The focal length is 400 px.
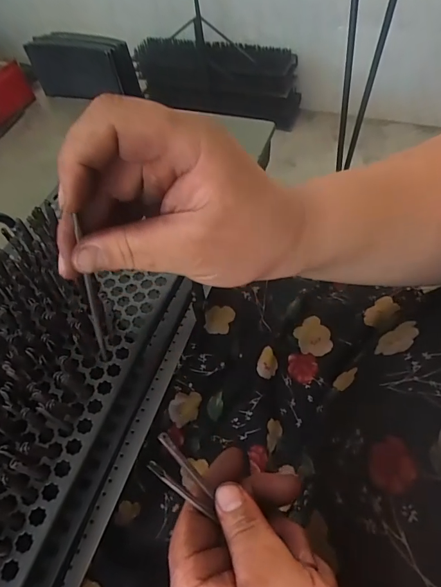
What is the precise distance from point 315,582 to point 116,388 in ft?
0.465

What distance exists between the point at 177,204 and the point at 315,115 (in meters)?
1.476

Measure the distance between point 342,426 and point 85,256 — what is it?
0.205 meters

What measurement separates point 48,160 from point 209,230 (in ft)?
1.411

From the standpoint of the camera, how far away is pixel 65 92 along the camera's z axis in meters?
0.613

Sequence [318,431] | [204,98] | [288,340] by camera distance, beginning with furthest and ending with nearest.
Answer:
[204,98]
[288,340]
[318,431]

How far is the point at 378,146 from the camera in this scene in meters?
1.414

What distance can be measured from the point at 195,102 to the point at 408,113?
773 mm

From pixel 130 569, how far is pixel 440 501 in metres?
0.228

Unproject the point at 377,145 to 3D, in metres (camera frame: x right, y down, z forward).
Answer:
(0.553, -0.521, 1.409)

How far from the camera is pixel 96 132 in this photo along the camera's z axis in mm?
155

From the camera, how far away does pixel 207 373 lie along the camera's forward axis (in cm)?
38.7

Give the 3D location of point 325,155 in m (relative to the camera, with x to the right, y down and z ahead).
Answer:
(0.372, -0.488, 1.419)

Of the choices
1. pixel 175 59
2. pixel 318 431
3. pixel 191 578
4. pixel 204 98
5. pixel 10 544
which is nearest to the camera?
pixel 191 578

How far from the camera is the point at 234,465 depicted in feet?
0.727

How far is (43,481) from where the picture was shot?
21.3 cm

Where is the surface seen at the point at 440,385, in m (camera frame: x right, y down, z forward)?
(0.131, 0.055, 0.238)

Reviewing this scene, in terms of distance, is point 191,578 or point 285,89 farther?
point 285,89

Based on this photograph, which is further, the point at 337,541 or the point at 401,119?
the point at 401,119

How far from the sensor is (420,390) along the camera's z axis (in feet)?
0.799

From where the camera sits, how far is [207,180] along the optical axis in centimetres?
17.2

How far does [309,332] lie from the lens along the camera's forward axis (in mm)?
374

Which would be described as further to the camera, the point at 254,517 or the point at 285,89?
the point at 285,89
